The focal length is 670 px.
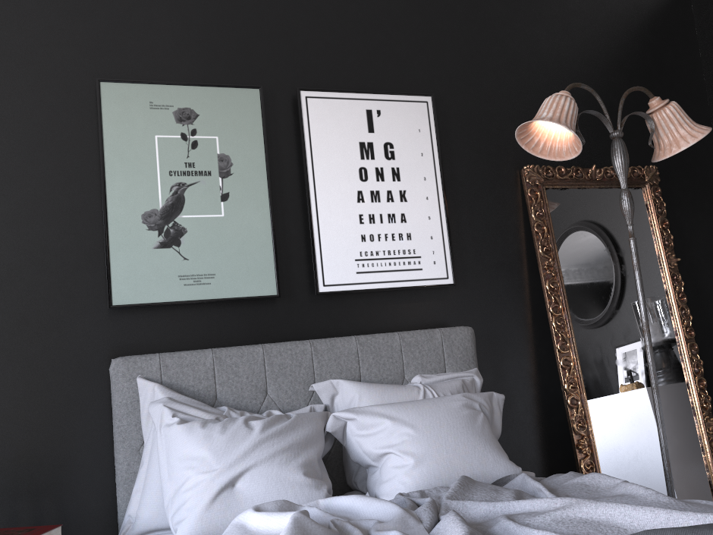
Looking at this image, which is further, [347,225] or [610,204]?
[610,204]

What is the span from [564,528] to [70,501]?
2102 mm

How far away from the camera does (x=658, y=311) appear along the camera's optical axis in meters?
4.00

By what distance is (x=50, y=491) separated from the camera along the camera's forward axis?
2.84 meters

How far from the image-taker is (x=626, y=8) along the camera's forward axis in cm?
442

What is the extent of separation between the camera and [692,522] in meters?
1.72

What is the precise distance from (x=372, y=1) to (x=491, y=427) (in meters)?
2.39

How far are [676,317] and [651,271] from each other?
307 millimetres

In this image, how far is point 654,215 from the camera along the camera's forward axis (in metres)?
4.14

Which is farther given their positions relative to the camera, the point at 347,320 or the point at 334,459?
the point at 347,320

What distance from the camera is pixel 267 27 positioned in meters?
3.52

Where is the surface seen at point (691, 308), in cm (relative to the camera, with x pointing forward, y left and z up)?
(422, -209, -26)

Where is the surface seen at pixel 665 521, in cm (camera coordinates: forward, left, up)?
(175, -80, -66)

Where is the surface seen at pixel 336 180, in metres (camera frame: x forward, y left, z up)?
(3.47, 0.10, 0.45)

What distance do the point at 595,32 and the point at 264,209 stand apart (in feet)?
8.27

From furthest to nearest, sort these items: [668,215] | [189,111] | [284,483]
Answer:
[668,215] → [189,111] → [284,483]

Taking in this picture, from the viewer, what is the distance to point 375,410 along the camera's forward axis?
9.20 feet

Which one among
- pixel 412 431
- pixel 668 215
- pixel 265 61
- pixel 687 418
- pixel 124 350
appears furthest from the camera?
pixel 668 215

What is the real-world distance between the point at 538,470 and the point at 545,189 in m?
1.58

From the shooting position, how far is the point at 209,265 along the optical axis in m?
3.17

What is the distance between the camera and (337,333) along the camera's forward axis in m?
3.39

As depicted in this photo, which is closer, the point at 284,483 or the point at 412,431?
the point at 284,483

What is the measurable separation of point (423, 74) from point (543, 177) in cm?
91
